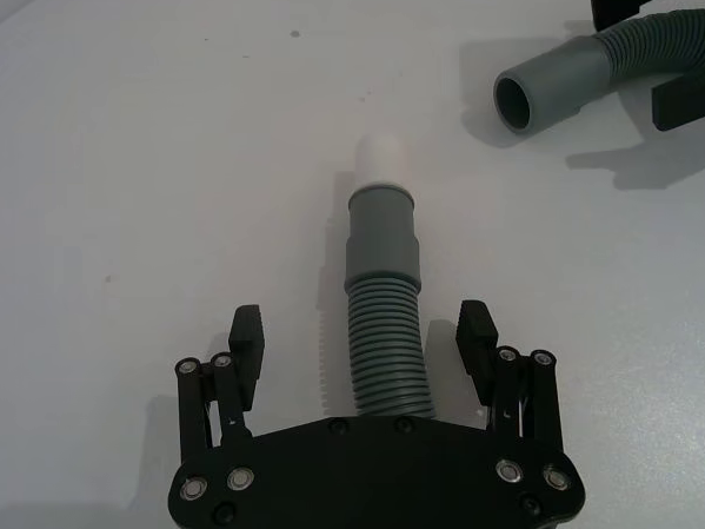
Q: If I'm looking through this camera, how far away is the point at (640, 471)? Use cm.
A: Around 13.0cm.
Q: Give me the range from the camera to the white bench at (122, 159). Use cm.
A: Depth: 17.3cm.
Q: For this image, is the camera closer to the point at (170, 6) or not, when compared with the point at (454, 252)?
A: no
